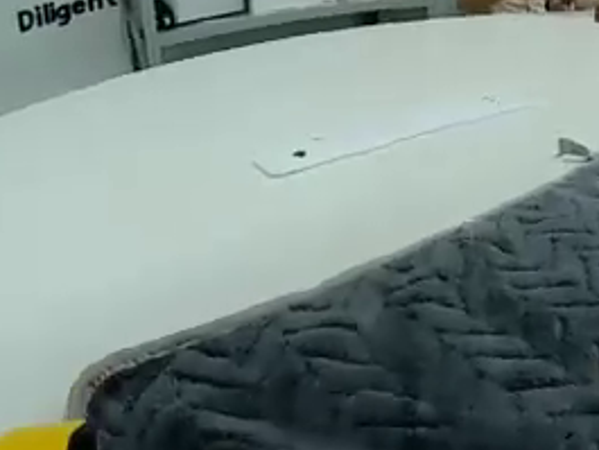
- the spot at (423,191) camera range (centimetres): 29
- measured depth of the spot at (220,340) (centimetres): 19
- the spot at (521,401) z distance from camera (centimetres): 14
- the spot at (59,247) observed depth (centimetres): 28
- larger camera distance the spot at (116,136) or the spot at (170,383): spot at (116,136)
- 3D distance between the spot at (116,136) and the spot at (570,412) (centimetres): 46
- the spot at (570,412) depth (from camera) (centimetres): 13
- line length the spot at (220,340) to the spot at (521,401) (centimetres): 12
